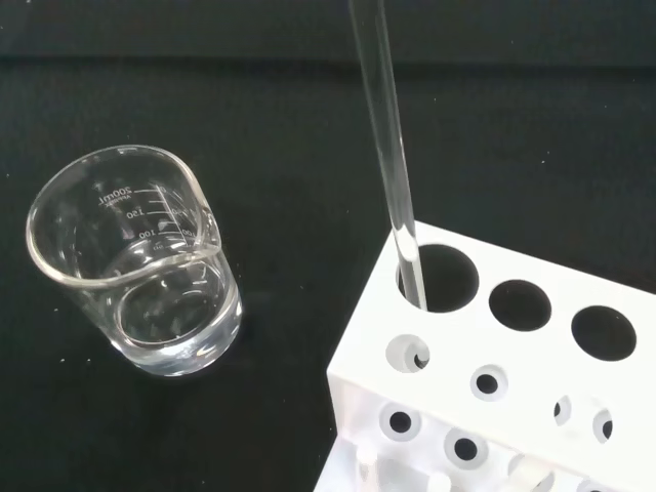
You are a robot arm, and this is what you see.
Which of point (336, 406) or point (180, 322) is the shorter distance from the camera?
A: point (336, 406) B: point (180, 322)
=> A: point (336, 406)
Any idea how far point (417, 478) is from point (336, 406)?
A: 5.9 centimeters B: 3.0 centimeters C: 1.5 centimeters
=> A: 5.9 centimeters
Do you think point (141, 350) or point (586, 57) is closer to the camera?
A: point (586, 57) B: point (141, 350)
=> B: point (141, 350)
